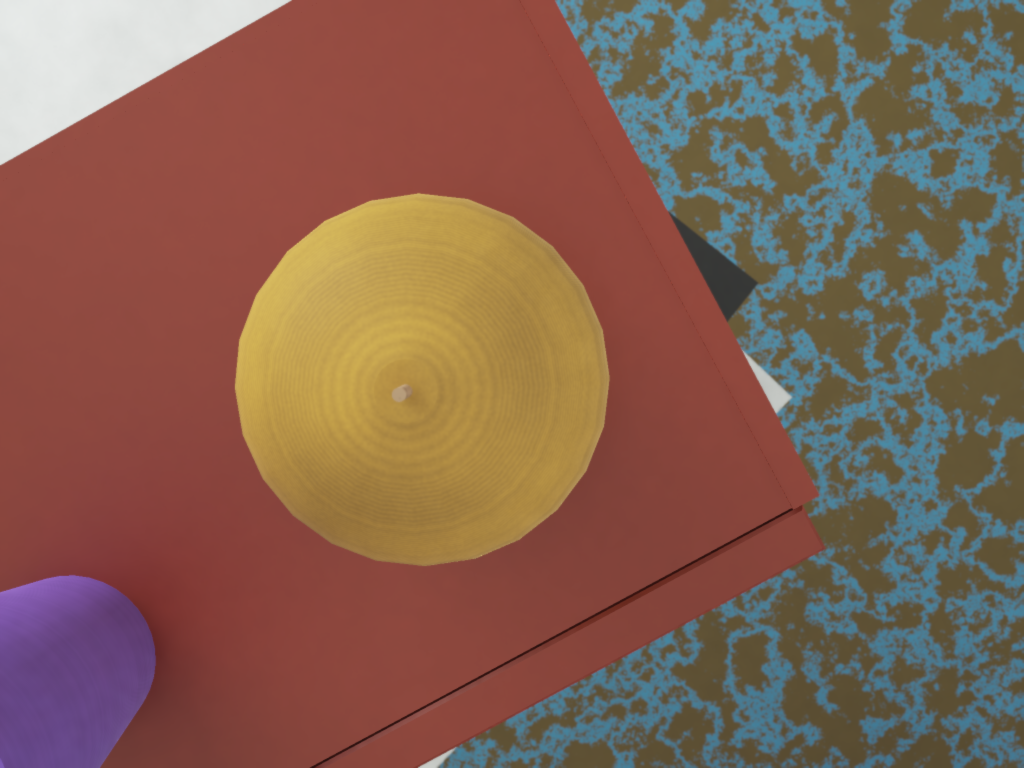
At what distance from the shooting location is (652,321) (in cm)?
24.8

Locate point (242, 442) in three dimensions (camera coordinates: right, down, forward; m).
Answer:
(-0.074, 0.016, 0.250)

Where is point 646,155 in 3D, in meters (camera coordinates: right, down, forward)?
(0.231, -0.393, 1.568)

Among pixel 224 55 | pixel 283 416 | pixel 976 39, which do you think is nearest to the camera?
pixel 283 416

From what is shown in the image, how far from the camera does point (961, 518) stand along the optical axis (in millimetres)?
1602

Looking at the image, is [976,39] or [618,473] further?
[976,39]

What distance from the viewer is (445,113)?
0.805ft

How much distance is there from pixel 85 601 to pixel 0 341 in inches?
2.97

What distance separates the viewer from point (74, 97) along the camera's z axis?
0.838 metres

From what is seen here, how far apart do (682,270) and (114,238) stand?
0.506 feet

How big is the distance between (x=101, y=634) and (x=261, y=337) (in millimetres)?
97

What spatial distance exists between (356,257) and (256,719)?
0.147 meters

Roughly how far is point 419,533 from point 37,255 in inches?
5.64

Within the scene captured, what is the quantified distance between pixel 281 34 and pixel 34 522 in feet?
0.490

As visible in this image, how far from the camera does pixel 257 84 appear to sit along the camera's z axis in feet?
0.804

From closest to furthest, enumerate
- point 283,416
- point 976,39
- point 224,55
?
point 283,416, point 224,55, point 976,39

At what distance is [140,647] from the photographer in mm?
243

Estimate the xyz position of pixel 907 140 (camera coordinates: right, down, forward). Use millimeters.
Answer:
(679, -418, 1566)

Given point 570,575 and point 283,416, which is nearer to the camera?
point 283,416

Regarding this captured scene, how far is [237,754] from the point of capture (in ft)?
0.837

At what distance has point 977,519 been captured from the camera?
1602 mm

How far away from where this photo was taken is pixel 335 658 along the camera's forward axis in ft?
0.832
